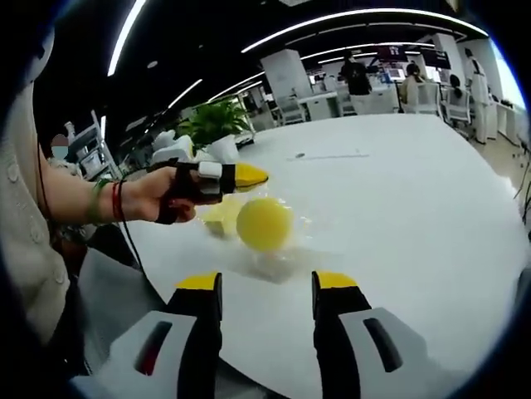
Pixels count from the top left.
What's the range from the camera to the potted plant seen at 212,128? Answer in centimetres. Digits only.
77
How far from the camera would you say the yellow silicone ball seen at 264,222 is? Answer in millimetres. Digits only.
231
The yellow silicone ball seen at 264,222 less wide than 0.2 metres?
Yes.
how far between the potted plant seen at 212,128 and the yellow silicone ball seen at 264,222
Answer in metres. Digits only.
0.69
